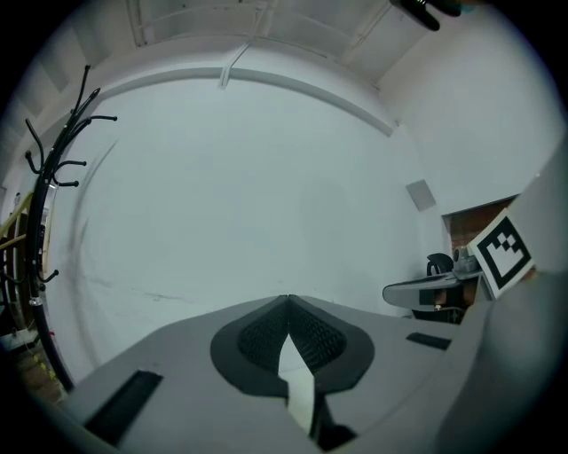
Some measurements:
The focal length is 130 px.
1. Estimate the real-world distance between the spot at pixel (307, 197) and the spot at pixel (358, 221). Report lengths in cm. Tell me briefly.
About 25.5 centimetres, straight-line.
2. From the camera, how far is the spot at pixel (244, 314)? Report lengths in cm. Tell me briefly.
Approximately 7.1 centimetres.
3. From where this photo was taken, how far away is the spot at pixel (295, 275)? Report lengths in cm. Tell me briefly.
The camera is 42.0 centimetres from the spot at pixel (295, 275).
4. Now find how far the spot at pixel (244, 314) is from the spot at pixel (369, 114). Report lengths in cm. Tell me briefly.
The distance is about 127.7 centimetres.
5. is the camera less than 100 centimetres away from the spot at pixel (307, 197)
yes
6. What's the distance from my viewpoint to the spot at pixel (358, 221)? Report lengths in cm. Tell me briefly.
Looks like 54.2 centimetres.
7. Which has the larger distance to the camera, the spot at pixel (369, 114) or the spot at pixel (235, 284)? Tell me briefly.
The spot at pixel (369, 114).
8. Find the depth of the spot at pixel (162, 257). Report lengths in cm. Tell me briefly.
It's 31.1 centimetres away.
